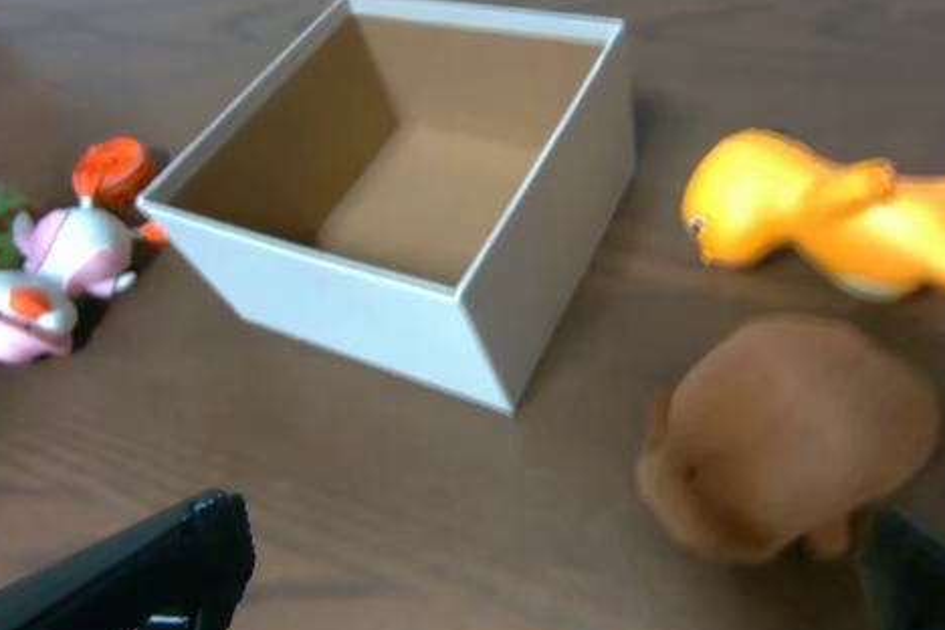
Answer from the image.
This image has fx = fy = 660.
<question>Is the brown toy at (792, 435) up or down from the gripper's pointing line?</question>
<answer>down</answer>
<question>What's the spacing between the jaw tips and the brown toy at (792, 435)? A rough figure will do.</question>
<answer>16 centimeters</answer>
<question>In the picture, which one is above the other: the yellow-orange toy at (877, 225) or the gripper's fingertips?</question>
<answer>the yellow-orange toy at (877, 225)</answer>
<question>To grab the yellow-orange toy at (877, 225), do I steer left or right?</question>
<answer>right</answer>
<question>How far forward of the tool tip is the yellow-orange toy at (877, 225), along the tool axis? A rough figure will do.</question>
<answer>21 centimeters</answer>
